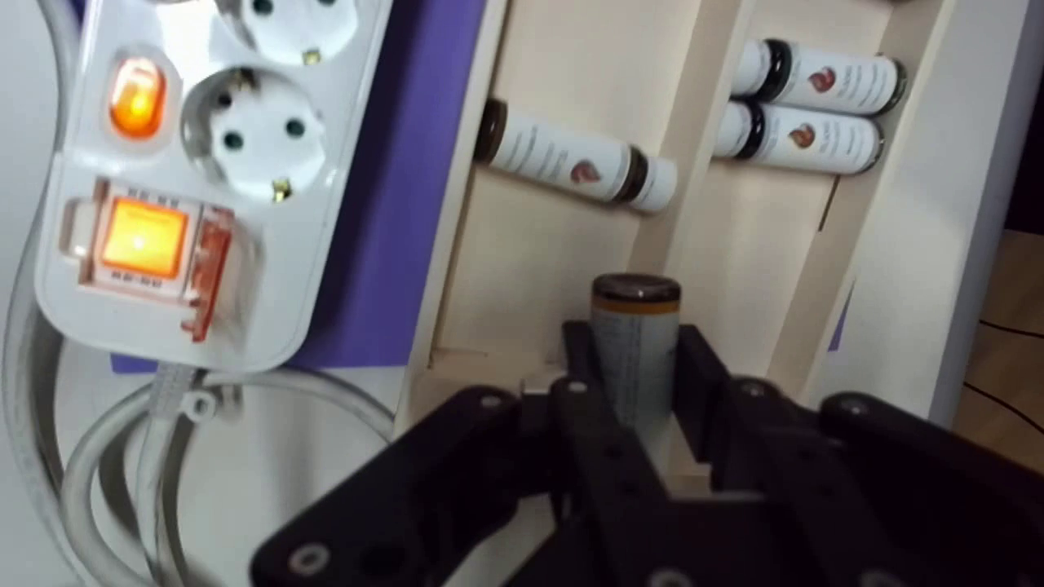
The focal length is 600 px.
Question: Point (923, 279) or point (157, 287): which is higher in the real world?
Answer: point (157, 287)

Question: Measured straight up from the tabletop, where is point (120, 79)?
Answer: approximately 0.042m

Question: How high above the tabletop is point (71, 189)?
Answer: approximately 0.041m

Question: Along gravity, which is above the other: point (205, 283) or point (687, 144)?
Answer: point (205, 283)

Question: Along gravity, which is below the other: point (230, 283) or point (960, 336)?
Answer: point (960, 336)

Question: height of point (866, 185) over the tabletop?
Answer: approximately 0.022m

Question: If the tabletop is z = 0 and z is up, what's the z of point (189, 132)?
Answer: approximately 0.039m

